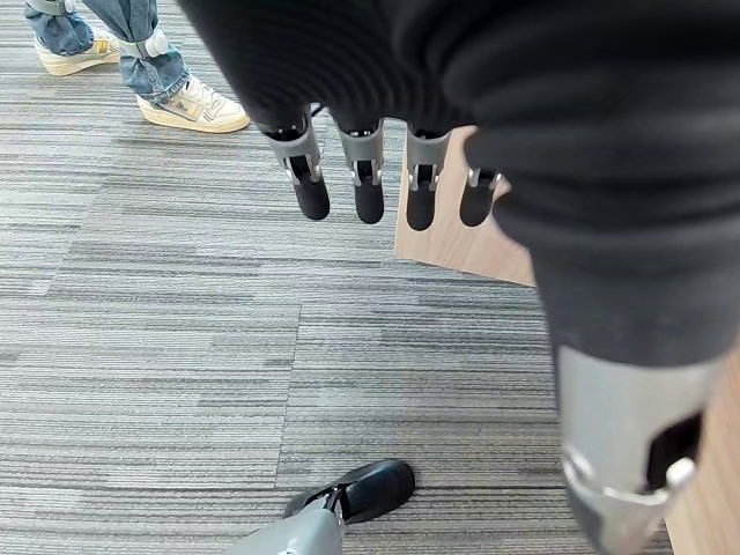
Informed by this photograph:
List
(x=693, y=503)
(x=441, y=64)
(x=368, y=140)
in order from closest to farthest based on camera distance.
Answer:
(x=441, y=64) < (x=368, y=140) < (x=693, y=503)

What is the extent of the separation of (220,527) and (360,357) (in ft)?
0.96

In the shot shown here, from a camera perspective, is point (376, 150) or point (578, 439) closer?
point (578, 439)

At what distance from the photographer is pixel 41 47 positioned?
0.87m

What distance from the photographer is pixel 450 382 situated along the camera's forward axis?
1.845 feet

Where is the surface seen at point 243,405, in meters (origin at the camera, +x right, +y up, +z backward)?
(-0.201, -0.161, -0.548)

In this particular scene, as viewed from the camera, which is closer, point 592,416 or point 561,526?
point 592,416

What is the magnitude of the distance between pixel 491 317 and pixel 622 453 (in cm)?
56.7

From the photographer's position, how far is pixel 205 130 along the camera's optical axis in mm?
837

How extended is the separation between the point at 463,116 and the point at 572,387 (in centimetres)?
6.4

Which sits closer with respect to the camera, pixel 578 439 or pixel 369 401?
pixel 578 439

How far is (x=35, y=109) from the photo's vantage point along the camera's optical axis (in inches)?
33.73

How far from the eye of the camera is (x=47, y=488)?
1.628 feet

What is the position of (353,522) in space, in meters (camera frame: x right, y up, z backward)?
(-0.029, -0.289, -0.470)

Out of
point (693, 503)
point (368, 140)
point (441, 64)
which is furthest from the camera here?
point (693, 503)

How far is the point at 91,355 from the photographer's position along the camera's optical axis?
1.908ft

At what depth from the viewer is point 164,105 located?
0.80 m

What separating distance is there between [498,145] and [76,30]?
1.26 meters

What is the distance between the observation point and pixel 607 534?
0.275 feet

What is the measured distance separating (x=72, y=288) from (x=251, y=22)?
2.521 ft

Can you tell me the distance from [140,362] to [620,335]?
0.67 meters

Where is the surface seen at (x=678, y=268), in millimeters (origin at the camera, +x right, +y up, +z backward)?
(45, 5, -53)

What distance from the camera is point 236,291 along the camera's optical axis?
64.0cm
